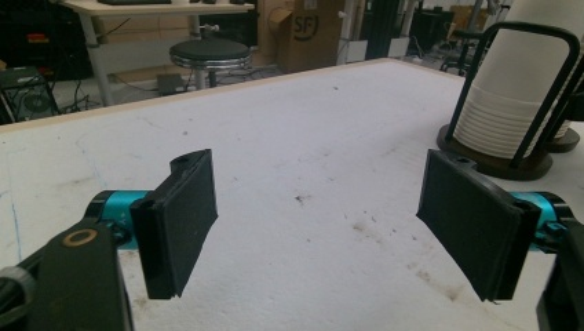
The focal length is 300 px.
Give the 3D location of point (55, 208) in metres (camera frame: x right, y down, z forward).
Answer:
(-0.169, 0.031, 0.212)

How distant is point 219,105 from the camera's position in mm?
388

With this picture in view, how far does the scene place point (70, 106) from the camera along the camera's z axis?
165.8 centimetres

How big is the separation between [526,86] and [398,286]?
21.6 cm

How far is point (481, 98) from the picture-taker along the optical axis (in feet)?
0.93

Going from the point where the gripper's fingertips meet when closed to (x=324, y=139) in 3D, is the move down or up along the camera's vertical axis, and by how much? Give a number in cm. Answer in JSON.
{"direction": "up", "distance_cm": 3.5}

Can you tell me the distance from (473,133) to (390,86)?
233 mm

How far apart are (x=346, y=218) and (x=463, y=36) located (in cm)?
324.0

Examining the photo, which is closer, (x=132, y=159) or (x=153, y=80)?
(x=132, y=159)

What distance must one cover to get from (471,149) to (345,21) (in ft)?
7.05

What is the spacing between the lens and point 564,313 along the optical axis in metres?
0.06

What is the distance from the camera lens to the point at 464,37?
2.77 m

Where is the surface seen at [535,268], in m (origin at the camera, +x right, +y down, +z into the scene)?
(0.159, 0.067, 0.194)

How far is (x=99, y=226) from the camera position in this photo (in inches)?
2.63

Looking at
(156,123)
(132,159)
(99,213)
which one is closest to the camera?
(99,213)

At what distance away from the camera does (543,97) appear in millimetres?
260

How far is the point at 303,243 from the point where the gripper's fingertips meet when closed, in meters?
0.10

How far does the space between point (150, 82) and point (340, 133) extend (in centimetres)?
235.5

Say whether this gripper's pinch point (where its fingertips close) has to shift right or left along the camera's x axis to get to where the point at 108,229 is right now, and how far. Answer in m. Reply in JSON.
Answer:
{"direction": "left", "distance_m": 0.050}

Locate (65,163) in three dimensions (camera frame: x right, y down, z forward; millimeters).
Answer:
(-198, -2, 258)

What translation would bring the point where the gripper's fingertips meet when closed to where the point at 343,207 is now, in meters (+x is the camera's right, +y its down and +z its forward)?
(0.030, 0.025, 0.119)

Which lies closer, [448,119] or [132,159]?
[132,159]

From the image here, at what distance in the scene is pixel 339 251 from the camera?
0.20 meters

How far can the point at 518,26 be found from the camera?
0.24 m

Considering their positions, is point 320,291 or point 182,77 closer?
point 320,291

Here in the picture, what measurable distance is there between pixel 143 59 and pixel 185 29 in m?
0.46

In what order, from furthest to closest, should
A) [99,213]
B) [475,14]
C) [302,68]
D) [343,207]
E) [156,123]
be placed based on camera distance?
[475,14] > [302,68] > [156,123] > [343,207] > [99,213]
